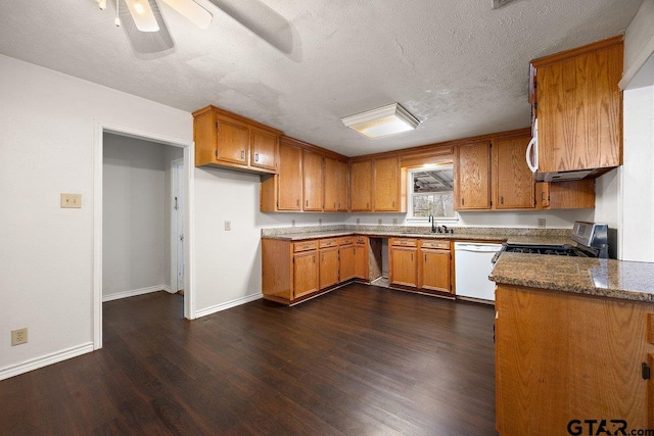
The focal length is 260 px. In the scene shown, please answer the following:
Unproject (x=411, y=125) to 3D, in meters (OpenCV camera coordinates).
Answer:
(1.01, -1.11, 3.14)

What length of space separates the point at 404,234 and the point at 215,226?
9.31ft

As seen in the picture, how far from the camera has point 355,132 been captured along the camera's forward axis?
3662mm

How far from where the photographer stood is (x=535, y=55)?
6.20ft

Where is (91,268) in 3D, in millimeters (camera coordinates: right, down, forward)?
(-2126, 452, 2365)

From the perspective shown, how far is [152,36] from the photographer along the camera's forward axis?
1.73 metres

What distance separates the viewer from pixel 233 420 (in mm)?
1534

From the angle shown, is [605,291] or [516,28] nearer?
[605,291]

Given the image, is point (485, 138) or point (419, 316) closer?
point (419, 316)

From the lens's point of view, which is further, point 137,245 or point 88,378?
point 137,245

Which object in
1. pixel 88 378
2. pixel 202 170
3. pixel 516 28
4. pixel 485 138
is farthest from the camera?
pixel 485 138

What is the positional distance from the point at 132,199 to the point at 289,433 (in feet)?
13.1

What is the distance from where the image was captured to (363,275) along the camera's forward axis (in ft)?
15.1

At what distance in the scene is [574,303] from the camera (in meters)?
1.15

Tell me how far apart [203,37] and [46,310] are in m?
2.48

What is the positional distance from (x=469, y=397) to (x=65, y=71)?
3.93m

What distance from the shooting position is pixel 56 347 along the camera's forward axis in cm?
218

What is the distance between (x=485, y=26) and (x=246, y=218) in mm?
3186

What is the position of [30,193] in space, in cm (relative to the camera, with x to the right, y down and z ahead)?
(-235, -19, 207)

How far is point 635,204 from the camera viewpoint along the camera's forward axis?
1.61 metres

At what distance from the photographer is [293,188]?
161 inches

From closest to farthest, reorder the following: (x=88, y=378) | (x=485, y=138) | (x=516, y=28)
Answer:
(x=516, y=28), (x=88, y=378), (x=485, y=138)

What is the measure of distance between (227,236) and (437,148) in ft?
11.3
